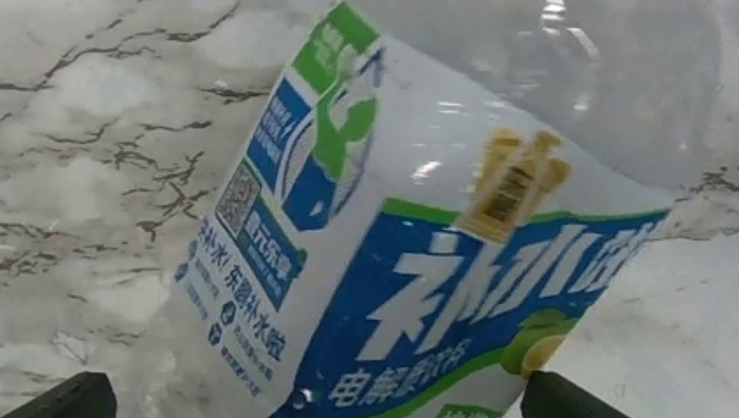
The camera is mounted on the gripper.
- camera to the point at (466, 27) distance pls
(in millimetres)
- 165 millimetres.
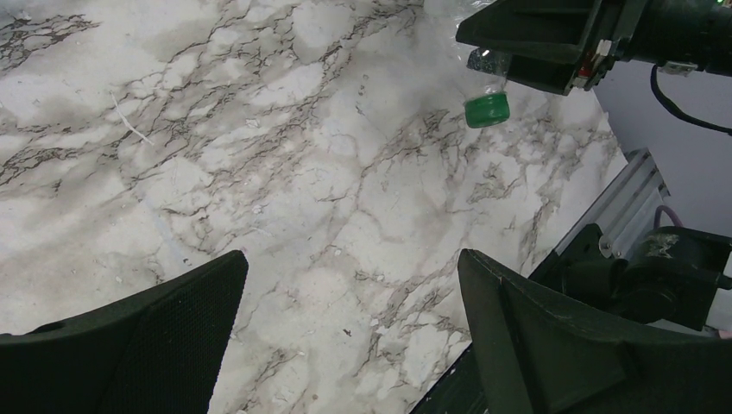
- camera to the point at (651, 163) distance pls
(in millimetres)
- 600 millimetres.
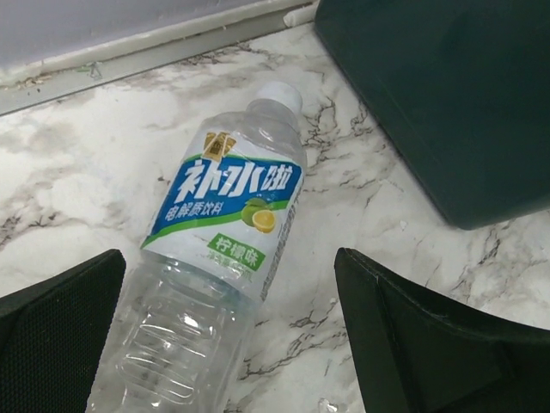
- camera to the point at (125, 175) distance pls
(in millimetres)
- 226 millimetres.
